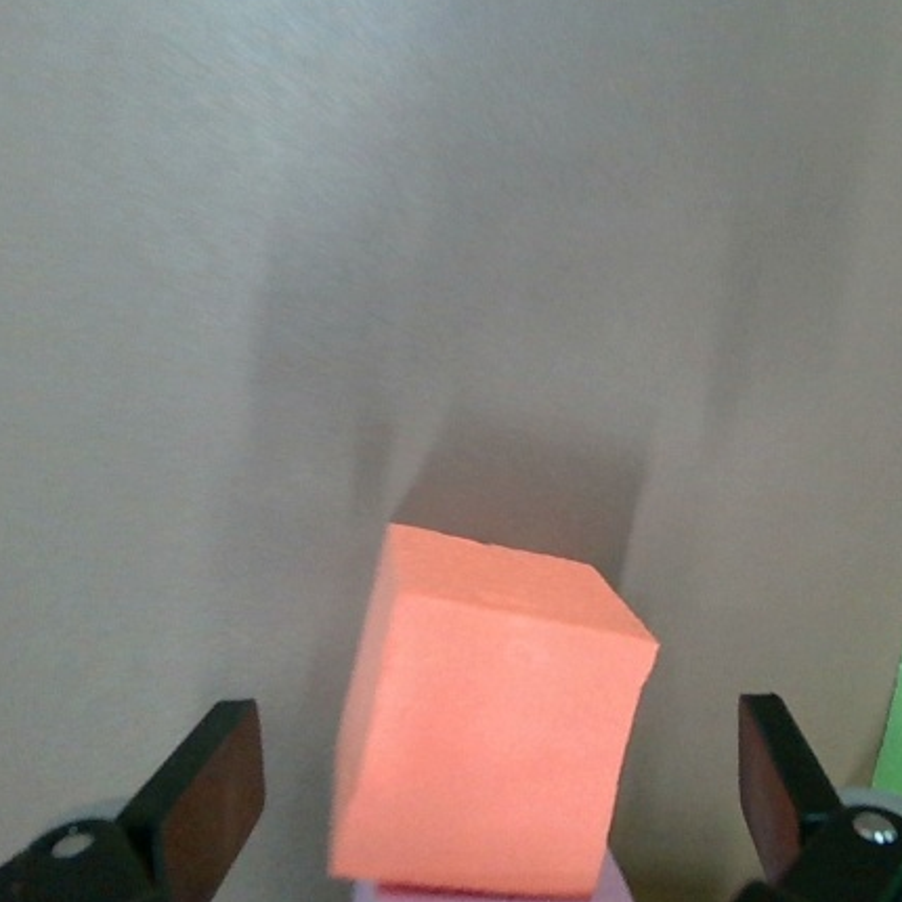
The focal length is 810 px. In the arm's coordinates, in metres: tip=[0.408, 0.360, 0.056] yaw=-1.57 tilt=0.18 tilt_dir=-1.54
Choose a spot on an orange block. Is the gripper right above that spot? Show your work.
Orange block: at (504, 661)
Spot straight below the gripper: (496, 695)
Error right in the image ≈ 0.002 m
Error up in the image ≈ 0.007 m
Image right, in the arm's axes = (cos(yaw), sin(yaw)) = (cos(-1.57), sin(-1.57)) = (0.001, -1.000)
Image up, in the arm's axes = (-sin(yaw), cos(yaw)) = (1.000, 0.001)
Move = error right × image right + error up × image up = 0.002 × (0.001, -1.000) + 0.007 × (1.000, 0.001) = (0.007, -0.002) m
Goal = tip + move = (0.408, 0.360) + (0.007, -0.002) = (0.415, 0.358) m
Length of the move = √(0.007² + (-0.002)²) = 0.007 m
Lined up (within 0.02 m)? 0.007 < 0.02, so yes
